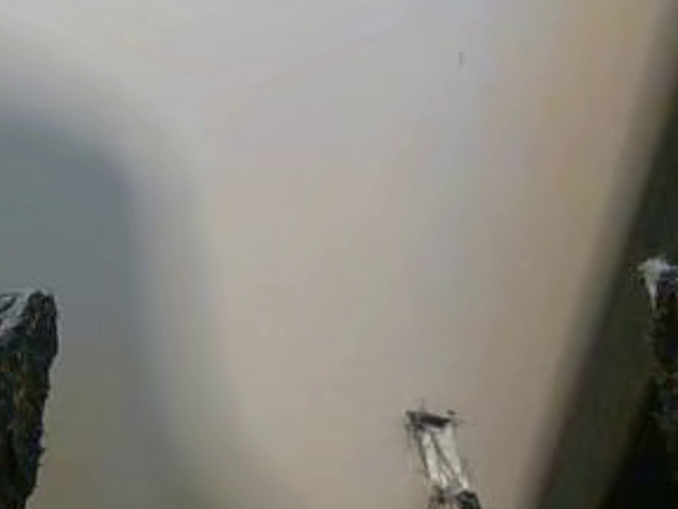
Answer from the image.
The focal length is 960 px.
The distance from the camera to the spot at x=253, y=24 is 0.35 m.
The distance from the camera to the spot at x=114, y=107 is 0.36 m.
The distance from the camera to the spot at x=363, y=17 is 0.35 m.
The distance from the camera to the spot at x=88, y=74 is 0.35 m.
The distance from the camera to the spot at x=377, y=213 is 0.42 m.
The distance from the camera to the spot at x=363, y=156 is 0.40 m.
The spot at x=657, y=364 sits 0.11 m from the camera.
